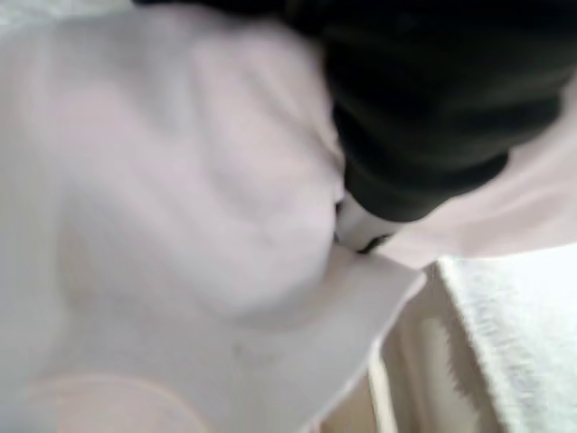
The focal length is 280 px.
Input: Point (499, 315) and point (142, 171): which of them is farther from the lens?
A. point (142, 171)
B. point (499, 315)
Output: B
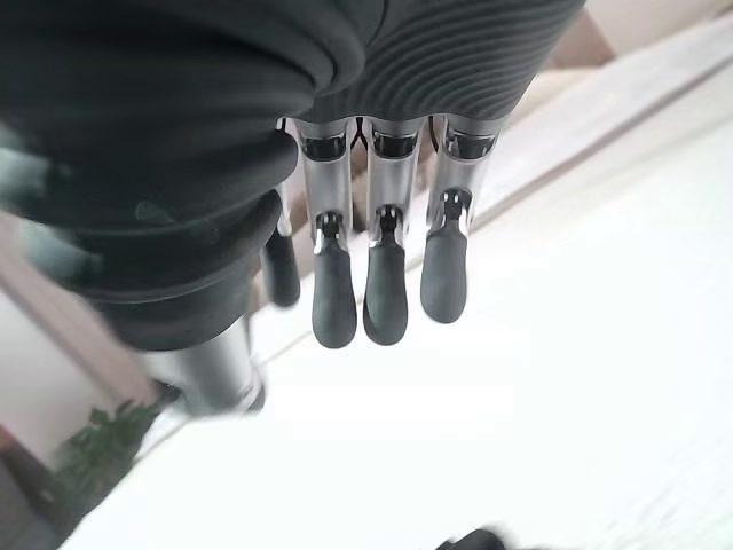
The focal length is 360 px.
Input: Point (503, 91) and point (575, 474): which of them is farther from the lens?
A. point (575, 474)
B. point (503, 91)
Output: A
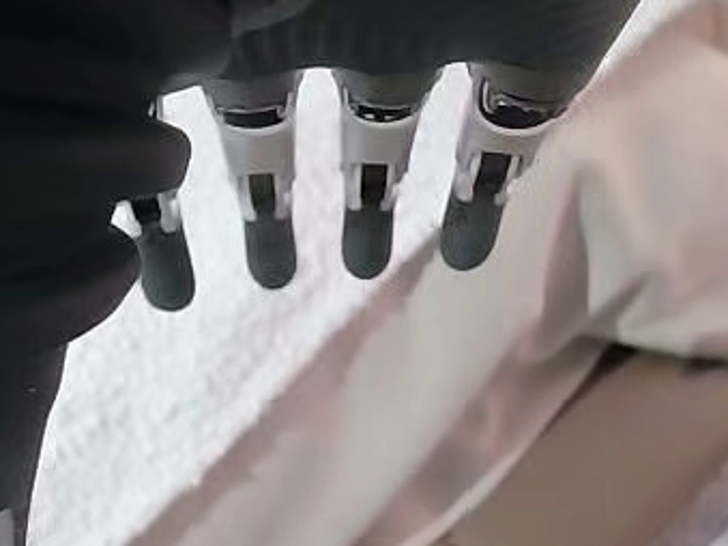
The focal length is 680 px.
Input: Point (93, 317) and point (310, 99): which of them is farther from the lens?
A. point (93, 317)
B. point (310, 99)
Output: B
